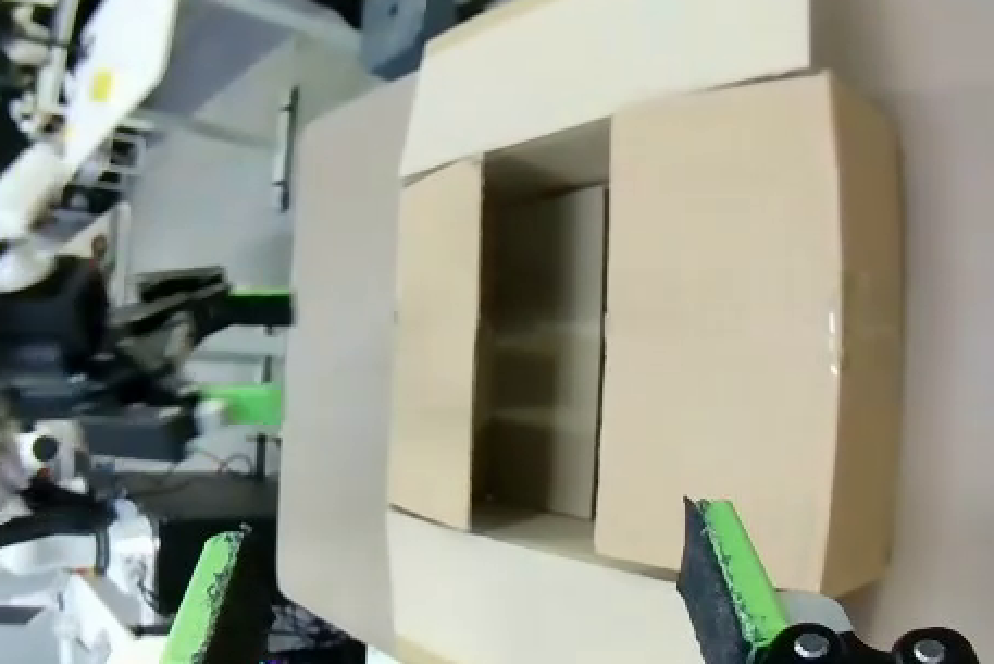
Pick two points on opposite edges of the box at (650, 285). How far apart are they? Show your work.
Actual size: about 25.0 cm
Edges: (639, 565), (658, 95)
Size in the image = sqrt((658 - 639)^2 + (565 - 95)^2) = 470 px
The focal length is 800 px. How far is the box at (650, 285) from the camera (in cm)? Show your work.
Distance = focal length * actual size / size in the image = 800 * 25.0 / 470 = 42.6 cm
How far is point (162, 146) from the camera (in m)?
4.145
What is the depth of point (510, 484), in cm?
63.3
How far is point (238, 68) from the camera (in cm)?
335.5
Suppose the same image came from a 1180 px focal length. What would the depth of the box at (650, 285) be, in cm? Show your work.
Distance = focal length * actual size / size in the image = 1180 * 25.0 / 470 = 62.8 cm
